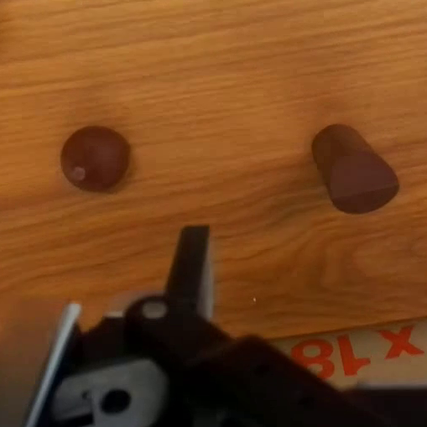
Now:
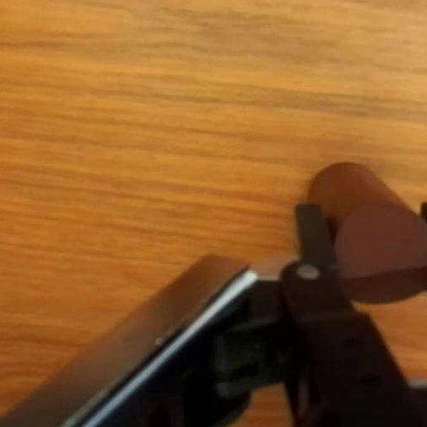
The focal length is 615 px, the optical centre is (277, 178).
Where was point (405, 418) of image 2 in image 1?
on the gripper
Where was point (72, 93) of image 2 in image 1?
out of view
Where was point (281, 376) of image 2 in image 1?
on the gripper
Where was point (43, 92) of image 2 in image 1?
out of view
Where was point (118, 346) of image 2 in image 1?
on the gripper
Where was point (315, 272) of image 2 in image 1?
on the gripper
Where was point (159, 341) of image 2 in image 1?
on the gripper
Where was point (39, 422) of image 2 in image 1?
on the gripper
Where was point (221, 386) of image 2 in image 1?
on the gripper
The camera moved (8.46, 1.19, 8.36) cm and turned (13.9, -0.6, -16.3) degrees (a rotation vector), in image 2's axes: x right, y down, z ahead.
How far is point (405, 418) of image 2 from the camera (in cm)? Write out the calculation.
Same point in image 1: it moves with the camera, so can't triangulate
Depth by eye ~ 7.7 cm
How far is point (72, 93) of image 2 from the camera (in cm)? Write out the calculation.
Same point in image 1: out of view, so can't triangulate
Depth by eye ~ 23.8 cm
